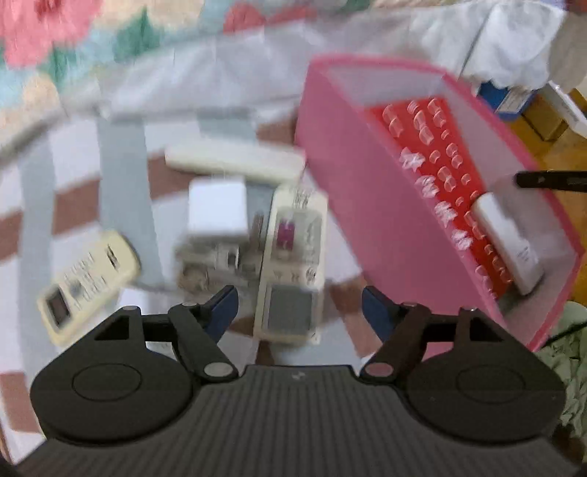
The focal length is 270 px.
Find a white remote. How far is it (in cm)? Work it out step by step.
Position in the image: (290, 300)
Edges: (262, 261), (324, 268)
Size in the image = √((324 − 262)² + (268 − 261)²) = 62 px
True size ≈ 5.2 cm
Distance = focal length × true size ÷ size in the image = 270 × 5.2 ÷ 62 = 22.6 cm
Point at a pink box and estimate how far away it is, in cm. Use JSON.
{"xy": [408, 255], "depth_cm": 17.4}
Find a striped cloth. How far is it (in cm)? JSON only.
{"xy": [92, 176], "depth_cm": 25.6}
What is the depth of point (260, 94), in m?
0.298
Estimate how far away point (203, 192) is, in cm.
22.9
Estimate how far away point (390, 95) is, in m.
0.283
